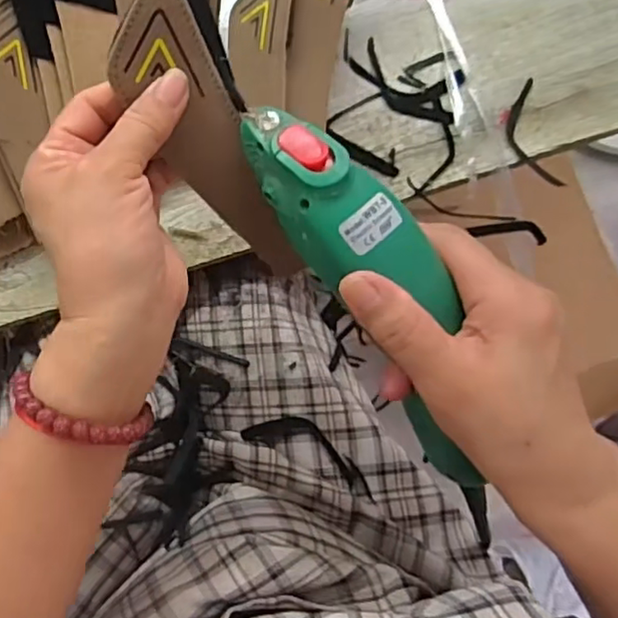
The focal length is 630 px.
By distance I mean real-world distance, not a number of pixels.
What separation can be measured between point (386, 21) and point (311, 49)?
8.4cm

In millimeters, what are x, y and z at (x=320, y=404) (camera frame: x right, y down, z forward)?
(1, 62, 431)

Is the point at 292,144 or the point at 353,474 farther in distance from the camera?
the point at 353,474

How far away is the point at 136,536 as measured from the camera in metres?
0.386

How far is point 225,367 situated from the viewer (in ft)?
1.402

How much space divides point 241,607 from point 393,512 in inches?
5.83

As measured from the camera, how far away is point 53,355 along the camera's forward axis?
0.238 m

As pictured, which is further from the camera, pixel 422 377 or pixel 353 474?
pixel 353 474

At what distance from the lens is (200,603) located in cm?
31.5

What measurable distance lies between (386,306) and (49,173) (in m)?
0.148

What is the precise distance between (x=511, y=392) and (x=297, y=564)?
144 mm

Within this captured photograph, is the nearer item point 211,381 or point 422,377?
point 422,377

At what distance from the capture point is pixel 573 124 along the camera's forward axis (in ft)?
1.530

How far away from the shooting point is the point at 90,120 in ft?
0.864

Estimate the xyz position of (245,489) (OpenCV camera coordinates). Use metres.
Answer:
(-0.045, 0.113, 0.402)

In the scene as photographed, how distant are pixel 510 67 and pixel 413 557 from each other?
32.5cm

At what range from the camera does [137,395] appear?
0.264 metres

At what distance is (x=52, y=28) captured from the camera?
1.138 ft

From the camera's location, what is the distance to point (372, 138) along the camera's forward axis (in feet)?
1.446

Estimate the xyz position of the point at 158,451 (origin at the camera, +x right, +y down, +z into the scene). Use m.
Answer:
(-0.102, 0.093, 0.402)

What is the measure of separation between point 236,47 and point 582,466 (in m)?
0.303
